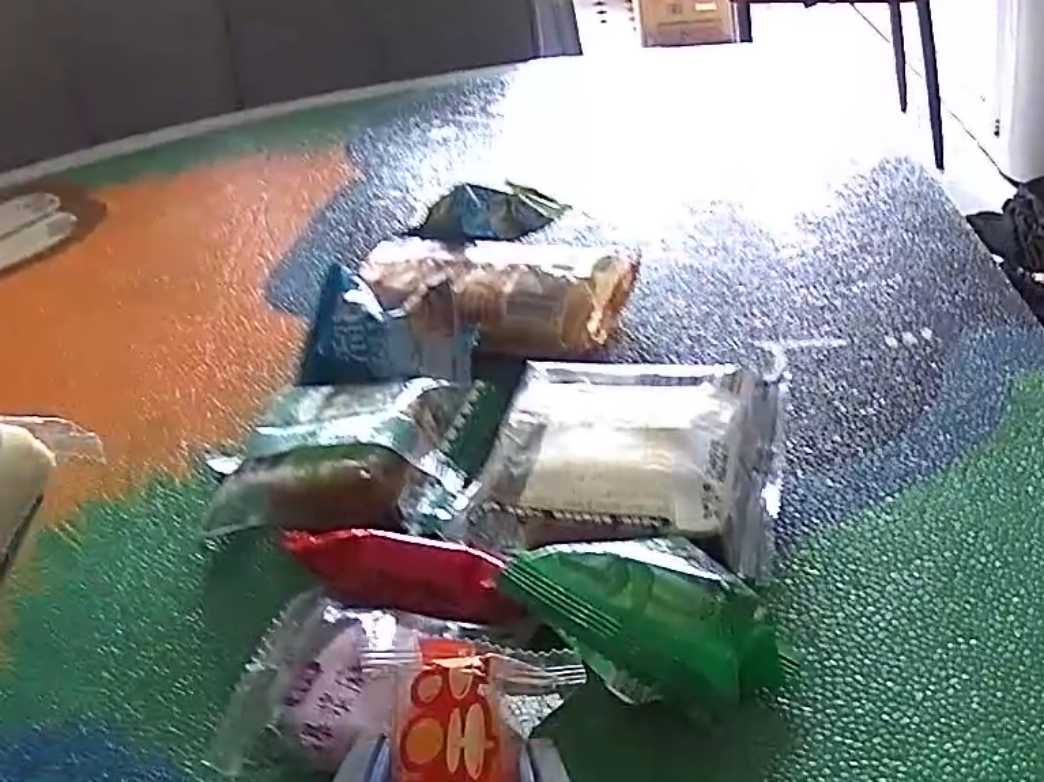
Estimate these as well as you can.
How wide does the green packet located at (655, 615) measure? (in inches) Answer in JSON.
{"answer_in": 1.8}

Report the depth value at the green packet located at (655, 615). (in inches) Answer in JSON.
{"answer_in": 8.0}

